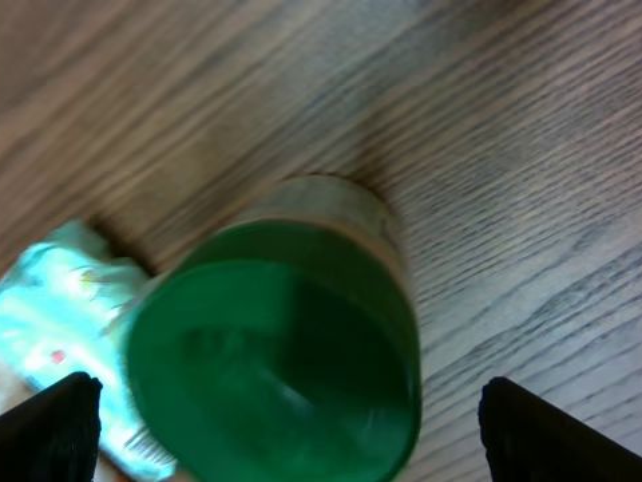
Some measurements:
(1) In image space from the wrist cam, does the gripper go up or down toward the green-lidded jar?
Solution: up
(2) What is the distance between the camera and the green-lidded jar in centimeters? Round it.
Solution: approx. 9 cm
